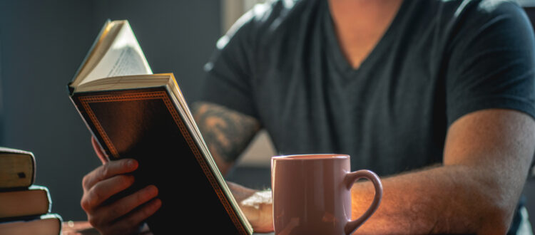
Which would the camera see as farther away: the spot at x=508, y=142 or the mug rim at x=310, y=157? the spot at x=508, y=142
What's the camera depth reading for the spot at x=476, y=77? 1018 millimetres
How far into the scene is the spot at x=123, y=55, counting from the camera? 768 millimetres
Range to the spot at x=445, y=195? 826 millimetres
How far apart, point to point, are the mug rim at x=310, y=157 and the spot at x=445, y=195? 239 millimetres
